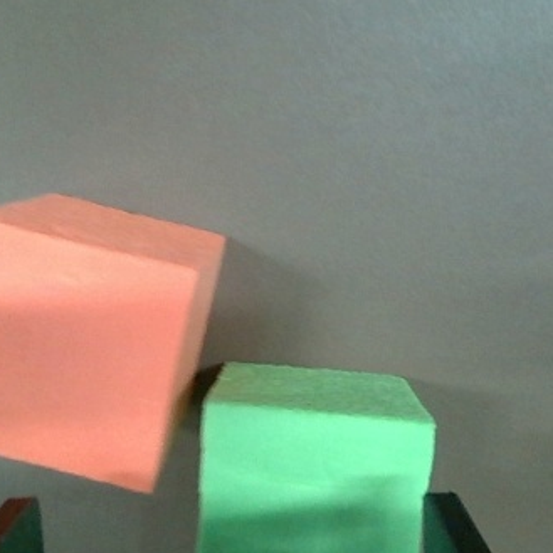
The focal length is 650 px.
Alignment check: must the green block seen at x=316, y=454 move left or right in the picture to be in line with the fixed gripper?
left
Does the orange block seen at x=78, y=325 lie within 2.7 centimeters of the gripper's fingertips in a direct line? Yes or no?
no
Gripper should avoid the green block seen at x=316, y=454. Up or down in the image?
down
